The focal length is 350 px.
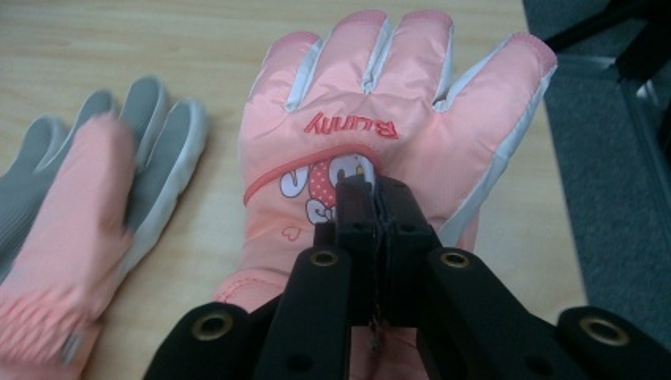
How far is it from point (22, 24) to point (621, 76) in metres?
1.427

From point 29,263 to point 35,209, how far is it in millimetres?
37

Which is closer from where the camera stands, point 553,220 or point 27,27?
point 553,220

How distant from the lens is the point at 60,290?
0.155m

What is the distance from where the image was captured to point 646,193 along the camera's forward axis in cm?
88.9

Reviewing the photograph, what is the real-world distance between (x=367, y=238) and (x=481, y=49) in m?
0.263

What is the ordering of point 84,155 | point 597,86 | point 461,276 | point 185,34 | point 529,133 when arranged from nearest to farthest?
point 461,276
point 84,155
point 529,133
point 185,34
point 597,86

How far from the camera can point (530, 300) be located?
184 millimetres

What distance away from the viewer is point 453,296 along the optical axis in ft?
0.196

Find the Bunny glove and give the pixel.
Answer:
[380,119]

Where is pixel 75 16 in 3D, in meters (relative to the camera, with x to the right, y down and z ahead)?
(-0.238, -0.159, 0.313)

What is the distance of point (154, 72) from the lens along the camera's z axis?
27.6cm

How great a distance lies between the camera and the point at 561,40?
1.042 m

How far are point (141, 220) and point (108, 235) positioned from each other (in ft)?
0.073

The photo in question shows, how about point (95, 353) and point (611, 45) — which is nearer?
point (95, 353)

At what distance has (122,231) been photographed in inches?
7.04

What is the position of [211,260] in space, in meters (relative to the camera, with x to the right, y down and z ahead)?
(-0.071, 0.041, 0.198)

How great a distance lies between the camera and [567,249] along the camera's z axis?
0.197 meters
